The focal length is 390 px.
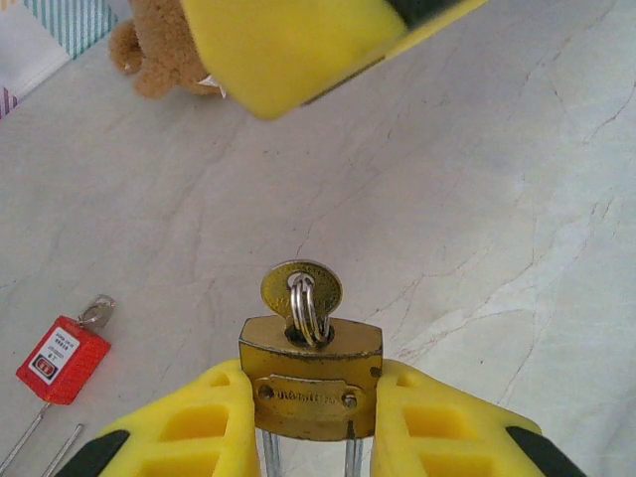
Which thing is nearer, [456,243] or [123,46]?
[456,243]

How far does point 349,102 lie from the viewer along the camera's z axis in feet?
1.10

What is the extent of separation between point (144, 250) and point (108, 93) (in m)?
0.25

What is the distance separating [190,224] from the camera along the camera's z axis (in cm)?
31.1

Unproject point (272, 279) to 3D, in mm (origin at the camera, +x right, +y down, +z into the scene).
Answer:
(-9, 9, 85)

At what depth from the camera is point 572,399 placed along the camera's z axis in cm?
18.7

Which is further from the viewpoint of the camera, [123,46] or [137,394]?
[123,46]

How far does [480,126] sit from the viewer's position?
0.938 ft

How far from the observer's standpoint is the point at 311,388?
7.8cm

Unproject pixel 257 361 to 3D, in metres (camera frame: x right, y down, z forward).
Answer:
(-0.011, 0.025, 0.081)

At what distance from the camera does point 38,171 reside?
406 mm

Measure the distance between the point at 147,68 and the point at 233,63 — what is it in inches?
13.64

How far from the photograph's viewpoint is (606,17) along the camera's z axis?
0.31m

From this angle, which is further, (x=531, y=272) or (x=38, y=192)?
(x=38, y=192)

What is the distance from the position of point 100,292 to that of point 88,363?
6.0 centimetres

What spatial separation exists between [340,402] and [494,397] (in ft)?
0.50

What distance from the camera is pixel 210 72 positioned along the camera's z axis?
2.36 inches

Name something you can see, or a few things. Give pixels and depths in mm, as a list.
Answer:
- key [301,288]: 83 mm
- brass lock [310,383]: 78 mm
